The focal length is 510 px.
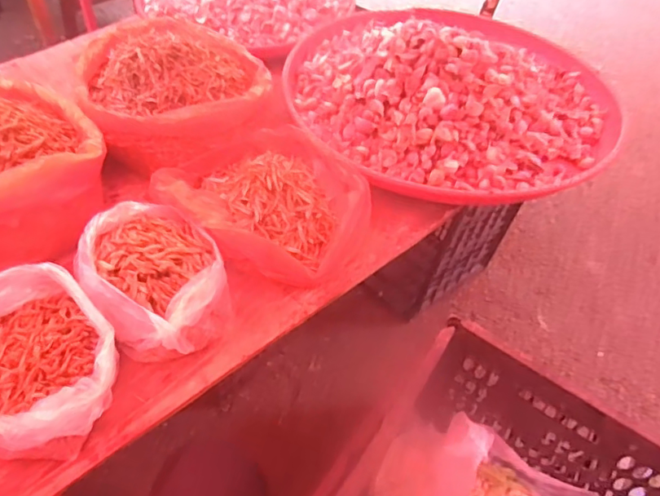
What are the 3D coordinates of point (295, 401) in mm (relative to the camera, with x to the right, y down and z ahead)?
(-80, 340, 1096)

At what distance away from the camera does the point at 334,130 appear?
908 millimetres

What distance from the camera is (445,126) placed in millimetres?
879

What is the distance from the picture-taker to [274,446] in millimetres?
1024

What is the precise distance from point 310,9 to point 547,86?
52.1cm

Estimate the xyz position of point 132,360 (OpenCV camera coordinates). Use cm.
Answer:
(-25.0, 14.3, 60.2)

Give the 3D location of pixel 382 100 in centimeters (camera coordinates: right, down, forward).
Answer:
(8.1, -24.4, 89.9)

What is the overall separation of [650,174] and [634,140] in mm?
146

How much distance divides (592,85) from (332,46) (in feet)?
1.658

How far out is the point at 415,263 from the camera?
1.294 meters

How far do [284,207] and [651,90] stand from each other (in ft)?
5.971

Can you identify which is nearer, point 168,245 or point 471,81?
point 168,245

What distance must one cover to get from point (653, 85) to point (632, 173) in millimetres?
510

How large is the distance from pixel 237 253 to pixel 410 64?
45.7 centimetres

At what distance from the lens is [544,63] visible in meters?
1.128

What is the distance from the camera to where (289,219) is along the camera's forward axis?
28.63 inches

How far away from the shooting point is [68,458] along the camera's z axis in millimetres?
512

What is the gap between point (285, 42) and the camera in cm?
110.3

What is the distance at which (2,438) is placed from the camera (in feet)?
1.573

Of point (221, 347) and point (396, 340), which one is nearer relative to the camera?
point (221, 347)

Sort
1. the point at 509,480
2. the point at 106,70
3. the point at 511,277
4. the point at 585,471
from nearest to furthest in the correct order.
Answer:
1. the point at 585,471
2. the point at 509,480
3. the point at 106,70
4. the point at 511,277

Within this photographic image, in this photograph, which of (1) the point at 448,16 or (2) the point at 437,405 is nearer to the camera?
(2) the point at 437,405

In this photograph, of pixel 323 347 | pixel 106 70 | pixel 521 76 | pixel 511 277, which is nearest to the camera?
pixel 106 70
